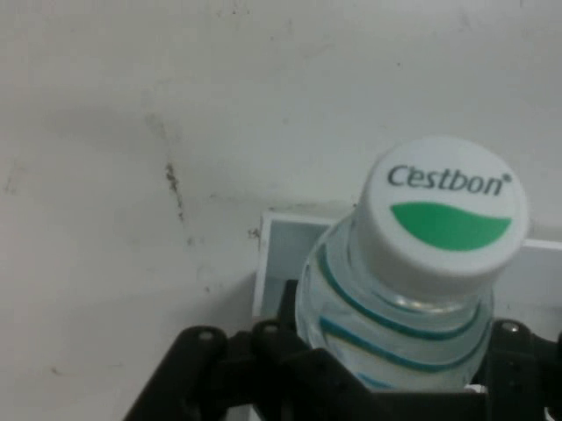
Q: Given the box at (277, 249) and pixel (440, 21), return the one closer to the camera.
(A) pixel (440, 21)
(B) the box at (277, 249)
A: (B)
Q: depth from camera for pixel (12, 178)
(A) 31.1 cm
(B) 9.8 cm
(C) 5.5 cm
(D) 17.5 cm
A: (A)
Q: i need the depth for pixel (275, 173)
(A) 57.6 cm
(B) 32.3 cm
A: (B)
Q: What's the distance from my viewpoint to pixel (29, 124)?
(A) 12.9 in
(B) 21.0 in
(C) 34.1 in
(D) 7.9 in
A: (A)
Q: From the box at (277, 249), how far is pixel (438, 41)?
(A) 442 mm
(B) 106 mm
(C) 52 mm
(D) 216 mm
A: (D)
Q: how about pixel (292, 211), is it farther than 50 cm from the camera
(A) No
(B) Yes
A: (A)
